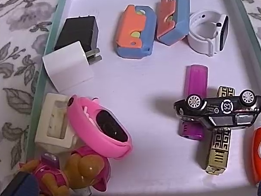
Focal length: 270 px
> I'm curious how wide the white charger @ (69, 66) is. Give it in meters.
Approximately 0.042 m.
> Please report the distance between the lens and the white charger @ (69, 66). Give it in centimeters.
That's 25.1 cm.
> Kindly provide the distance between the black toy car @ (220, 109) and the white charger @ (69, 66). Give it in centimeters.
14.8 cm
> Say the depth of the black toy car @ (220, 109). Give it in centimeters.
Roughly 20.3 cm.
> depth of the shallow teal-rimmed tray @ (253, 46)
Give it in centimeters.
About 27.5 cm from the camera.
